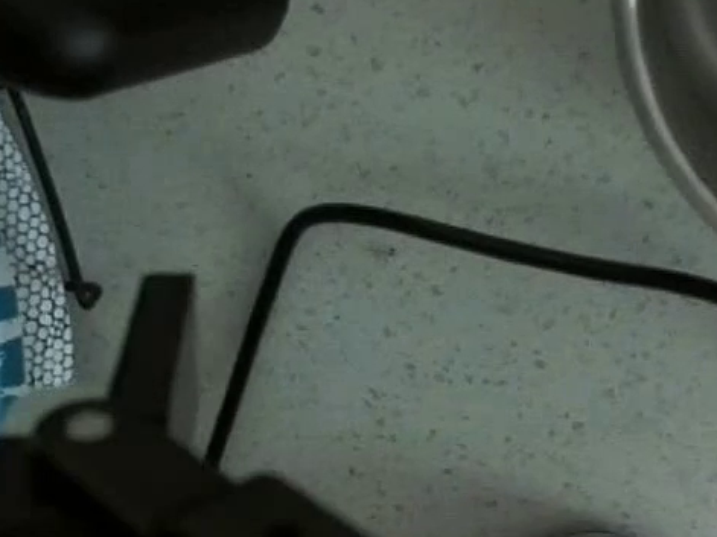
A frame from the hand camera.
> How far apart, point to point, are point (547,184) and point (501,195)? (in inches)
It comes to 0.6 inches.
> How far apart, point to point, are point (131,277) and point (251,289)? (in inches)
It comes to 2.0 inches.
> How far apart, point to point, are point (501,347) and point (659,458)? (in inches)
It comes to 2.6 inches.
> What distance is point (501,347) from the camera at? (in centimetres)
Depth: 41.2 centimetres.
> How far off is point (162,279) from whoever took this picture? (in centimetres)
I'd estimate 15.1 centimetres.
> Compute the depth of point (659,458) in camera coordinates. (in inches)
Point (659,458) sits about 16.2 inches away.
